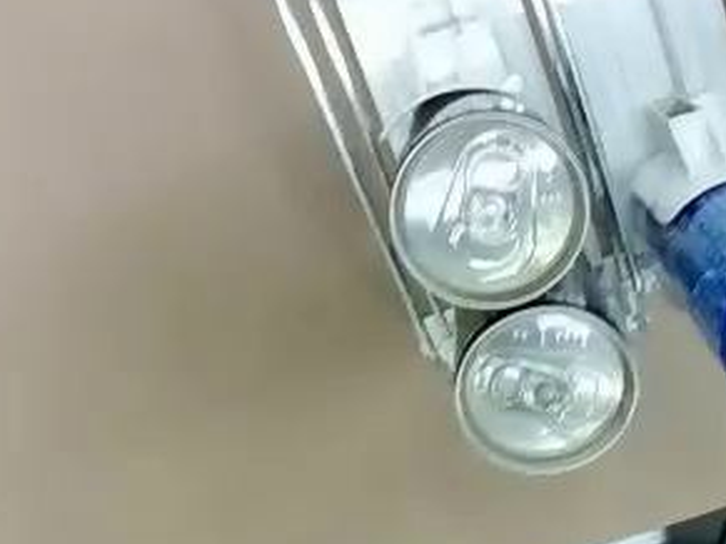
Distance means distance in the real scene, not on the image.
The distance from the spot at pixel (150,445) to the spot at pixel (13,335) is 8.2 centimeters.
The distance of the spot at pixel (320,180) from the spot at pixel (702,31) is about 16.0 centimeters.
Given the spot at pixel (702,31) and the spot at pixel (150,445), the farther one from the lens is the spot at pixel (150,445).
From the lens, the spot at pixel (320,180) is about 36.1 centimeters away.
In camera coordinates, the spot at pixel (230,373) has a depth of 39.2 centimeters.
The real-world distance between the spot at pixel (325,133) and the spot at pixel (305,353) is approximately 9.5 centimeters.
